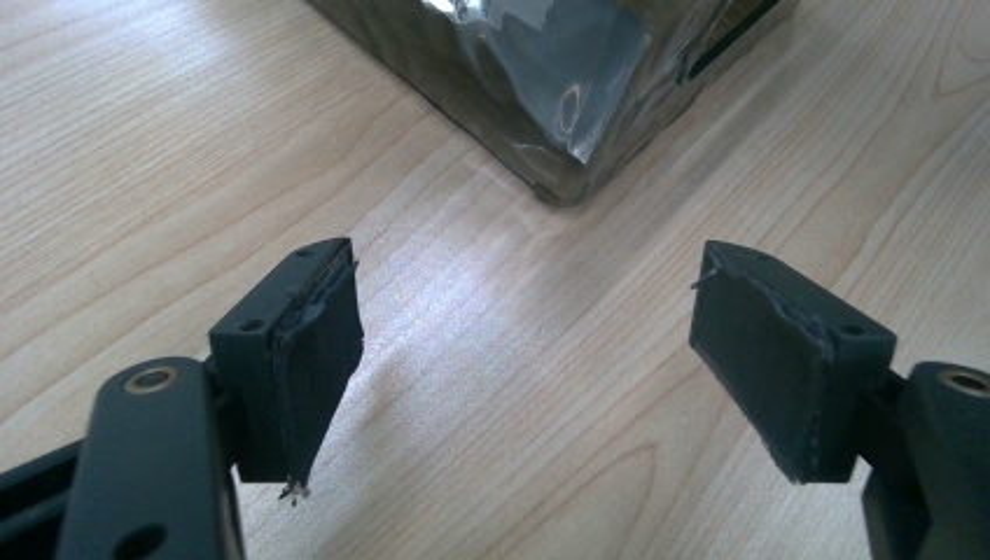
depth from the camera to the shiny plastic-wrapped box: 5 inches.
